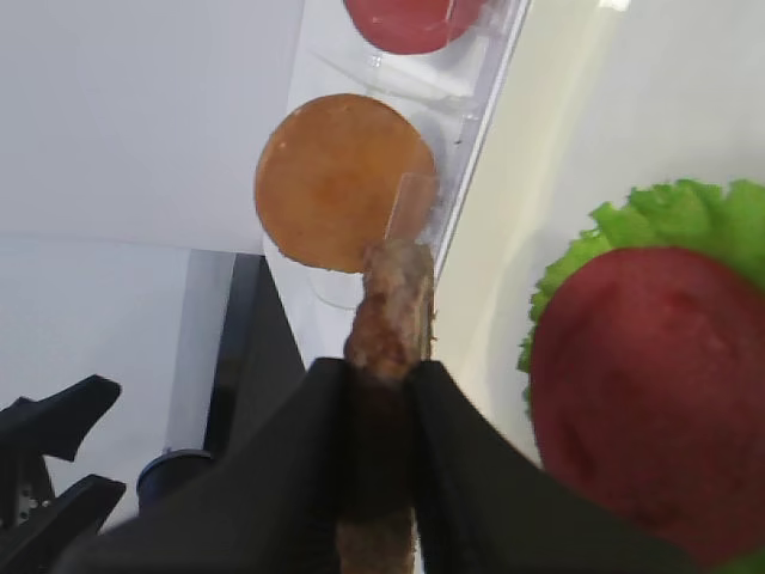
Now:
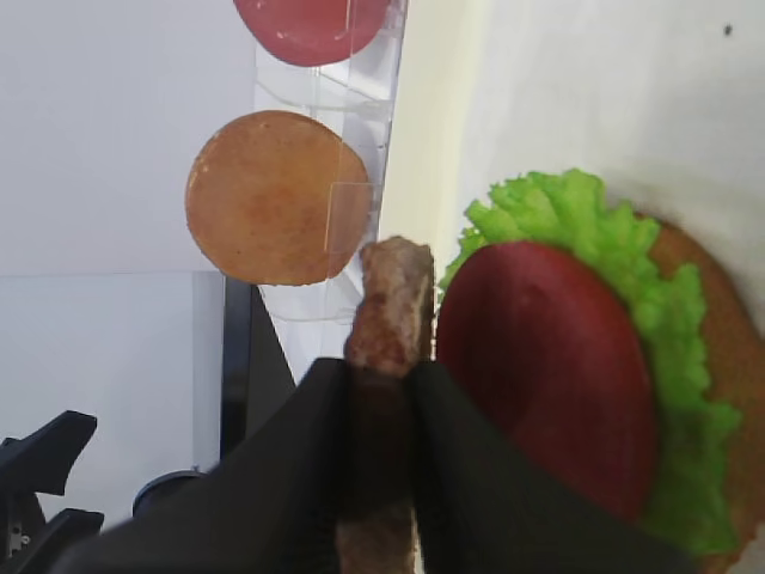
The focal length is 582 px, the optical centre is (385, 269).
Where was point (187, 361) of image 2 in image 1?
[174, 340]
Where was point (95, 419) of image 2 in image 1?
[118, 386]
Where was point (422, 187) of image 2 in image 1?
[509, 186]
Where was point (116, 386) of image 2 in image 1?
[100, 357]
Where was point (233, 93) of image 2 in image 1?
[269, 76]
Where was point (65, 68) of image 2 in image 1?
[105, 29]
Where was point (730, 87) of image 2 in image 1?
out of view
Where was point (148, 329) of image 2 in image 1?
[140, 303]
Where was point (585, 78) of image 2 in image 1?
[728, 95]
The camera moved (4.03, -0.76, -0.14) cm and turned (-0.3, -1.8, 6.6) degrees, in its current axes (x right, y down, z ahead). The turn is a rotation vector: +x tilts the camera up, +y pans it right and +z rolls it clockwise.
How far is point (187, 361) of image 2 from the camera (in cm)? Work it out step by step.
Same point in image 1: (174, 340)
Lens distortion: small
With the camera's turn undone = (174, 340) rotated by (0.3, 1.8, -6.6) degrees = (204, 359)
Disparity in x = 204 − 187 = 17 px
Pixels from centre = 204 − 385 = -181 px
Depth = (focal length × move right − pixels from centre × move ahead) / disparity = (582 × 4.03 − (-181) × (-0.14)) / 17 = (2345.46 − 25.34) / 17 = 2320.12 / 17 = 136.5 cm
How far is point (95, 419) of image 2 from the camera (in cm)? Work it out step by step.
Same point in image 1: (118, 386)
Lens distortion: small
With the camera's turn undone = (118, 386) rotated by (0.3, 1.8, -6.6) degrees = (155, 410)
Disparity in x = 155 − 95 = 60 px
Pixels from centre = 155 − 385 = -230 px
Depth = (focal length × move right − pixels from centre × move ahead) / disparity = (582 × 4.03 − (-230) × (-0.14)) / 60 = (2345.46 − 32.2) / 60 = 2313.26 / 60 = 38.6 cm
